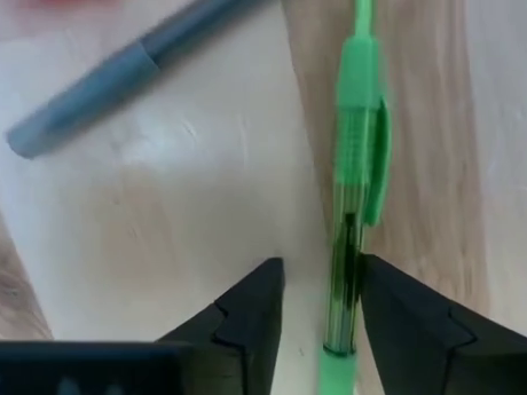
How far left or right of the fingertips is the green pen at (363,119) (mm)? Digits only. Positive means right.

8

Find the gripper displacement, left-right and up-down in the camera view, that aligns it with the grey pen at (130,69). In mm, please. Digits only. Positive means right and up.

(-51, 57)

